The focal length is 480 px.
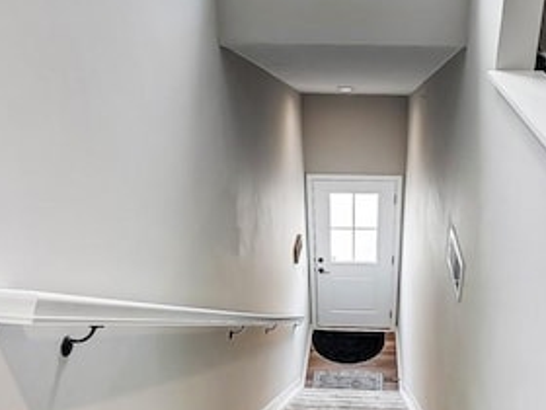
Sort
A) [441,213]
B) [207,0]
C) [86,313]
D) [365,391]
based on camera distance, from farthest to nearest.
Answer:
[365,391], [441,213], [207,0], [86,313]

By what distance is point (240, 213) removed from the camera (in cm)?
301

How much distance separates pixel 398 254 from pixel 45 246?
4.73 meters

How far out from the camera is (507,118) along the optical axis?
146 centimetres

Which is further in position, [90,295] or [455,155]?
[455,155]

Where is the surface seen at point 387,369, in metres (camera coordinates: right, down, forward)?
(1.36, 1.92, 5.36)

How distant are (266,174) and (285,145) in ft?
2.35

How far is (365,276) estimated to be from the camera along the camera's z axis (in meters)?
5.66

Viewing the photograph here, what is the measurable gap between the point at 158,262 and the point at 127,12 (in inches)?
31.9

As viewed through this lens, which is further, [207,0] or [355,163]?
[355,163]

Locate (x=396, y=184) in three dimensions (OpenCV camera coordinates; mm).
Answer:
(1369, -216, 5003)

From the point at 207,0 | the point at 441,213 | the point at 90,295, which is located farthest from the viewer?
the point at 441,213

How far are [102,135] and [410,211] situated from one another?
3.69 meters

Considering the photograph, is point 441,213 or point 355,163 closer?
point 441,213

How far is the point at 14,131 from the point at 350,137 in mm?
4293

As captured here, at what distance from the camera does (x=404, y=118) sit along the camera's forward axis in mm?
4878

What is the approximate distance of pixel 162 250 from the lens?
71.4 inches

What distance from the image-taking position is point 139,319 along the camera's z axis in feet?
4.39

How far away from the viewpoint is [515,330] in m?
1.34

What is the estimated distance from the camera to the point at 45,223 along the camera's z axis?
113 centimetres

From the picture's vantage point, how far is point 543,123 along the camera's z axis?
108cm

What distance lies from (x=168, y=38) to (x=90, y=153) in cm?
73

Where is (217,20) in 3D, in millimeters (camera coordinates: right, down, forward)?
(-245, -917, 2499)
